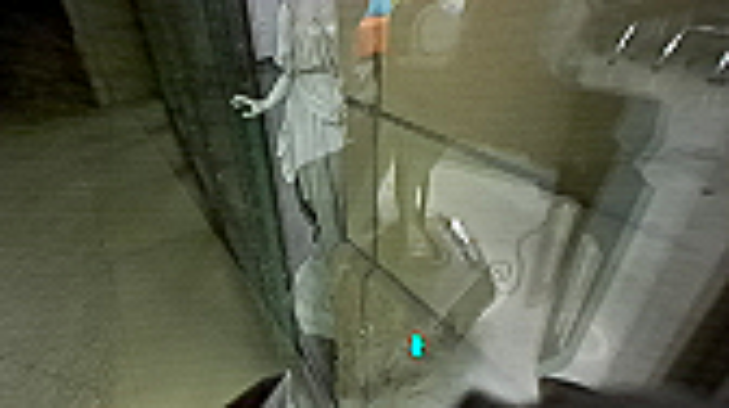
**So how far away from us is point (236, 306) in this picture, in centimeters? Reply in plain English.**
Point (236, 306) is at a depth of 161.9 centimeters.

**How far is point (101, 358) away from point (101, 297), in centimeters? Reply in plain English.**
As the crow flies, point (101, 358) to point (101, 297) is 34.6 centimeters.

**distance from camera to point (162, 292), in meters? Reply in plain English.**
The camera is separated from point (162, 292) by 1.703 meters.

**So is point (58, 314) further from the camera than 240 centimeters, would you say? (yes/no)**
No

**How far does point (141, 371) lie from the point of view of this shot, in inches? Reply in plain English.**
The range from the camera to point (141, 371) is 55.2 inches.

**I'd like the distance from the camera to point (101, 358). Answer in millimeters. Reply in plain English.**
Point (101, 358) lies at roughly 1449 millimeters from the camera.

